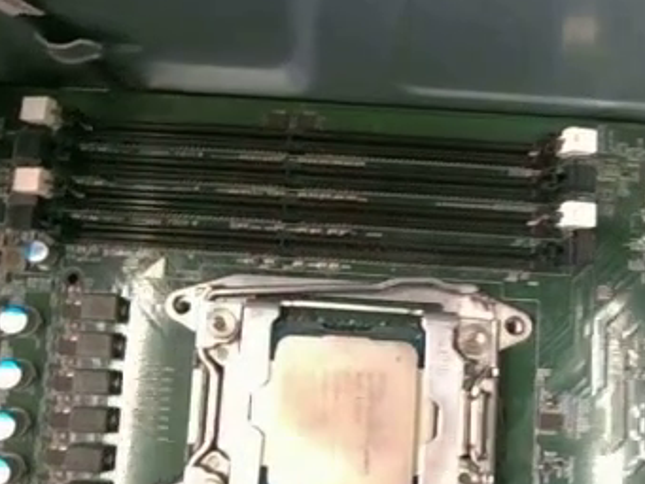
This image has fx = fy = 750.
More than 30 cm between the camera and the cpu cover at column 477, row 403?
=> No
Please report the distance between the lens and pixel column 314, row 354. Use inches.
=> 7.9 in
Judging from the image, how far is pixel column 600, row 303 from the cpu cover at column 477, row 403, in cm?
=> 4.7 cm
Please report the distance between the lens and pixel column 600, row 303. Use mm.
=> 211 mm
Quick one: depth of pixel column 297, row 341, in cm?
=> 20.2 cm
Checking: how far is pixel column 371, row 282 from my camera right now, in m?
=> 0.210 m
